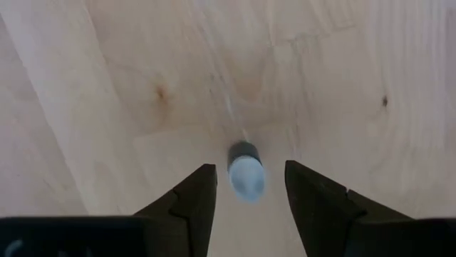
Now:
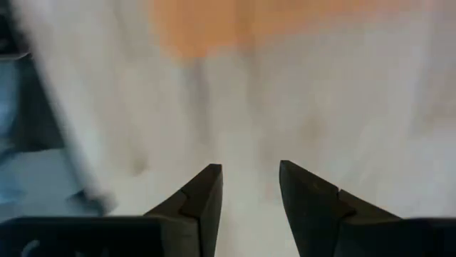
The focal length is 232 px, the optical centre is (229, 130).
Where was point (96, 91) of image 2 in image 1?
out of view
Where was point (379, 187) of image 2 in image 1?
[318, 44]
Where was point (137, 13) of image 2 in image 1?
out of view
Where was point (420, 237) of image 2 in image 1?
on the gripper
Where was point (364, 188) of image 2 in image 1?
[292, 52]
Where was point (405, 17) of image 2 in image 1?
out of view
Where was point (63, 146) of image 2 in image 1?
out of view
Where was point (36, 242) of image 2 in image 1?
on the gripper
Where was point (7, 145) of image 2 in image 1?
out of view
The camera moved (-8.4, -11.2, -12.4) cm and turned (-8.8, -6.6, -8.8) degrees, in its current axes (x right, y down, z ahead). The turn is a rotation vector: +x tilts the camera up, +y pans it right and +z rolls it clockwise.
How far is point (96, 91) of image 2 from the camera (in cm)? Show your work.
Match in image 1: out of view, so can't triangulate
Depth by eye ≈ 24.6 cm
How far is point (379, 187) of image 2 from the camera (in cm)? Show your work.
Match in image 1: (318, 44)
Lens distortion: small
Without the rotation = (318, 44) rotated by (8.8, 6.6, 8.8) degrees = (375, 13)
Shift in y = 13 - 187 = -174 px
Pixels from centre = 13 - 130 = -117 px
Depth = (focal length · move down - pixels from centre · move ahead) / shift = (232 · (-11.2) - (-117) · (-12.4)) / (-174) = (-2598.4 - 1450.8) / (-174) = -4049.2 / (-174) = 23.3 cm
